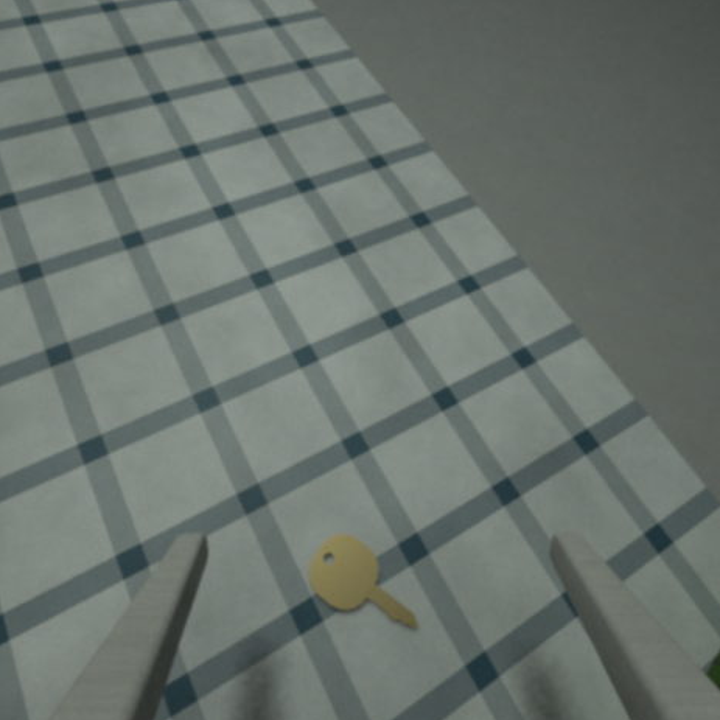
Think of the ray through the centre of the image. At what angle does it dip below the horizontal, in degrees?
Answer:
approx. 63°
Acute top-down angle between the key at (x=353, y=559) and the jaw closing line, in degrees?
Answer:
approx. 35°
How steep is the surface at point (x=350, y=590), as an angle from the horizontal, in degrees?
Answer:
approx. 0°
